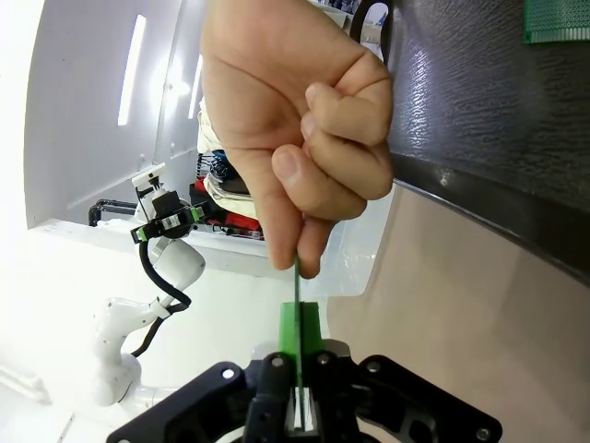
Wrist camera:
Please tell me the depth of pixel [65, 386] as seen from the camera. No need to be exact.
7 feet
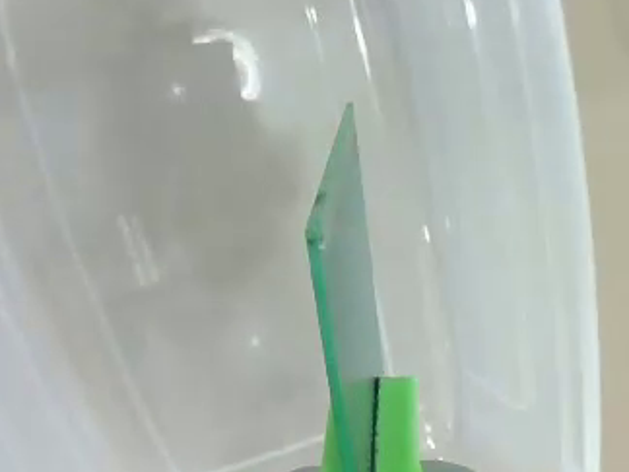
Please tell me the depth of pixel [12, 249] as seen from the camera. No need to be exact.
1 foot
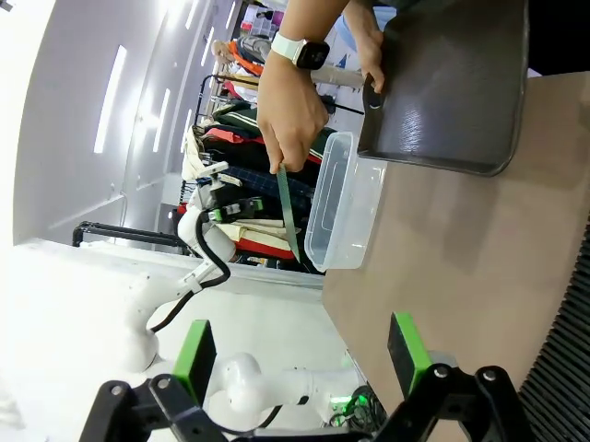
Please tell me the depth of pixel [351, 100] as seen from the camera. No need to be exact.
12 feet
